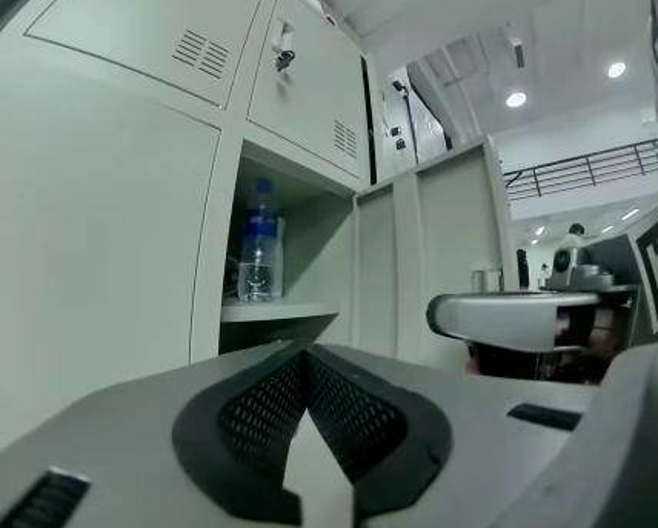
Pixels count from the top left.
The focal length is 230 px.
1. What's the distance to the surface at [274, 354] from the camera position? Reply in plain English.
Estimated at 101 mm.
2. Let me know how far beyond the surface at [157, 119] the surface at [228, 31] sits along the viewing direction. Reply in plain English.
The surface at [228, 31] is farther by 44 mm.
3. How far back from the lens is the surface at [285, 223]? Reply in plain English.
The camera is 596 mm from the surface at [285, 223].
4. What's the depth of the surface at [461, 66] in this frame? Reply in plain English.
Roughly 3197 mm from the viewpoint.
